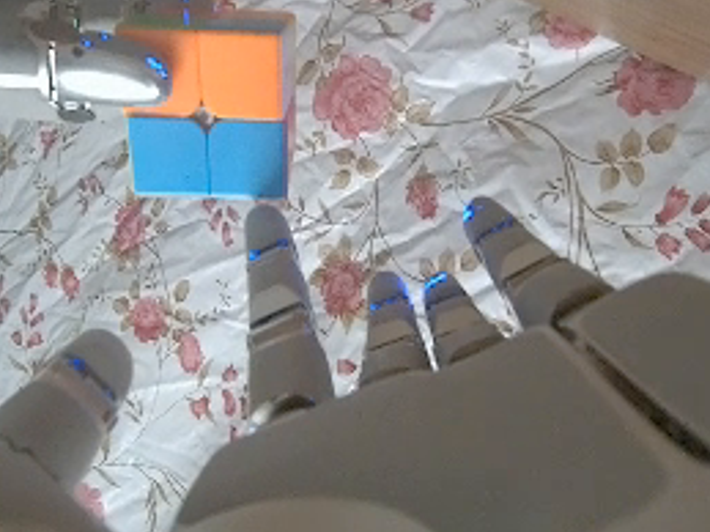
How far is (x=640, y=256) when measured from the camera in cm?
49.4

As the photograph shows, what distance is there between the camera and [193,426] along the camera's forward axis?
688 mm

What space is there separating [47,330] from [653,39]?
2.416ft

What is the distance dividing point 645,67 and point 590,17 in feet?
0.20

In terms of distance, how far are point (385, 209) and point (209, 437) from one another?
303 mm

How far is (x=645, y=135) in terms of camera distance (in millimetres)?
502

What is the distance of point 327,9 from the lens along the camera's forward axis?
62.2 centimetres

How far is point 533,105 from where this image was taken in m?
0.54

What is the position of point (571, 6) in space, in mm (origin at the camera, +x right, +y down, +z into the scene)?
(179, -197, 495)

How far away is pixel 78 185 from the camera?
770mm

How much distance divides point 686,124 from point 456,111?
195 mm

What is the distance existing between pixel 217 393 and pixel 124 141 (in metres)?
0.30

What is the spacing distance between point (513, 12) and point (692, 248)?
0.24 m

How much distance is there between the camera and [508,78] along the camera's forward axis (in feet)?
1.82

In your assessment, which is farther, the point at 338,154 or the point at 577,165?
the point at 338,154

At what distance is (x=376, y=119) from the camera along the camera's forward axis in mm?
603

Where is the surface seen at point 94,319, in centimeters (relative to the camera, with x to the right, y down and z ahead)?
(-31.2, 5.7, 74.5)

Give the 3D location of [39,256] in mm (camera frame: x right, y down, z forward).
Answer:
(-409, -13, 801)

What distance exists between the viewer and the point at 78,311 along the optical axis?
75.9cm
